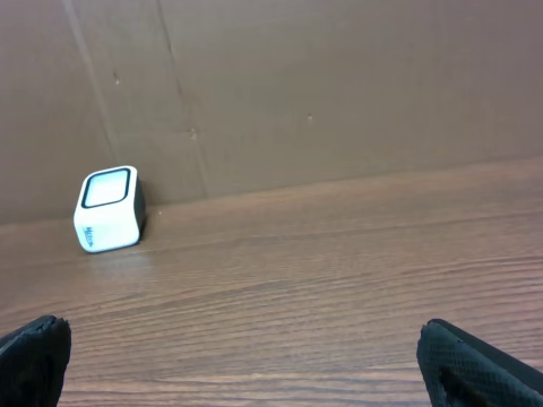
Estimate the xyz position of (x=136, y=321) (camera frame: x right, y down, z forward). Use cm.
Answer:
(-14.5, 12.6, 38.2)

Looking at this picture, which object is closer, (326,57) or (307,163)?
(326,57)

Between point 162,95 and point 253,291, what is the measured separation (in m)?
0.359

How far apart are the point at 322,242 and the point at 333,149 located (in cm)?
20.1

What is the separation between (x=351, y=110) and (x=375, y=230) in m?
0.209

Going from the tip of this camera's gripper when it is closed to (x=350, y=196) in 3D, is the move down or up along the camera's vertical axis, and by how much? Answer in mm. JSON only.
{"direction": "up", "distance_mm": 46}

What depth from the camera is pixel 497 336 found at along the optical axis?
0.308 m

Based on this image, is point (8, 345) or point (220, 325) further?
point (220, 325)

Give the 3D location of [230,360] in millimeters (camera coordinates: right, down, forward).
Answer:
(-37, 138, 322)

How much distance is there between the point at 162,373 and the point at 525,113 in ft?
2.027

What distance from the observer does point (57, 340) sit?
0.284 ft

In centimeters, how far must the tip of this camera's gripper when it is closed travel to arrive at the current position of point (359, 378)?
23.2

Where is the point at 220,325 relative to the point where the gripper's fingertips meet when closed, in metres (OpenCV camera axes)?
(-0.045, 0.086, 0.268)

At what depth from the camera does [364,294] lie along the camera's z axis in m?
0.374

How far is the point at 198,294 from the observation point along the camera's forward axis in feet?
1.343

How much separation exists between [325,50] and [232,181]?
0.257 meters

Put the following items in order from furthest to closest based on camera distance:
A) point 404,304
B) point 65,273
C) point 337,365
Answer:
1. point 65,273
2. point 404,304
3. point 337,365

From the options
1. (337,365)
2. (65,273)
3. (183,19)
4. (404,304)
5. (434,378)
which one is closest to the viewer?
(434,378)

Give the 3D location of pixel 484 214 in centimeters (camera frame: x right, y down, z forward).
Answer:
(26.4, 1.3, 47.4)

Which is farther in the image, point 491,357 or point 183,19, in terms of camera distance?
point 183,19

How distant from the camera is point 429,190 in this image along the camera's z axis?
21.68 inches

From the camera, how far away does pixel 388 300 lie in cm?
36.1

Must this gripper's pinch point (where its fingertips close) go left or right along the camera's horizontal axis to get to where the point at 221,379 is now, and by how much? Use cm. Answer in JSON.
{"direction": "left", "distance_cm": 3.5}

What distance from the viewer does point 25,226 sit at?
0.667 metres

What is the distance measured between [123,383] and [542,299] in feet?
1.232

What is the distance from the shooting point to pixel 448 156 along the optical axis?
0.612m

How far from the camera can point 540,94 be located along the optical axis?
567mm
